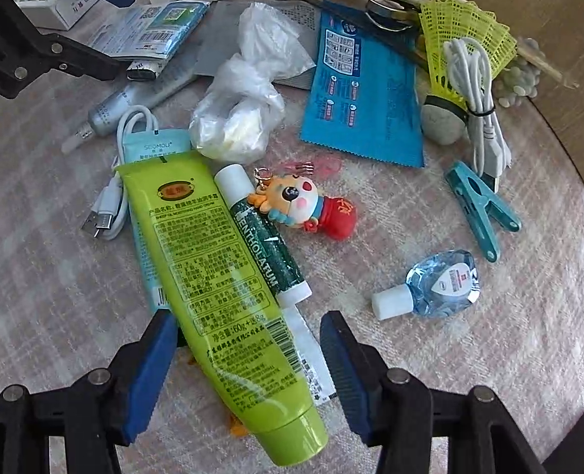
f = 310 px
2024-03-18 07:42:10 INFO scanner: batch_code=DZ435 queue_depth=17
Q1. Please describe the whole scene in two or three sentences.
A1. Assorted small items are scattered over a greyish surface, including a lime-green tube, a dark green stick with white ends, a colourful figurine, a blue packet and bundled white cables. A crumpled translucent plastic bag and a small clear bottle with a white cap also lie among them. Dark gripper parts are visible at the lower edge and the upper left of the picture.

Q2. From this vantage point, how far off is the packet located at 159,29?
A2. 14.5 centimeters.

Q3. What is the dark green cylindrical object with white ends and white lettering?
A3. It is a Mentholatum stick.

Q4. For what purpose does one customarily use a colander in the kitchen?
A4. A colander is used to drain liquid from foods such as pasta or washed vegetables.

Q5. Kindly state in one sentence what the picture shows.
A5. The picture shows a robotic gripper above a cluttered assortment of small household and personal items on a greyish surface.

Q6. Camera-to-surface at 291,18 range?
A6. 16.2 centimeters.

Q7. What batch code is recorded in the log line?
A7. DZ435

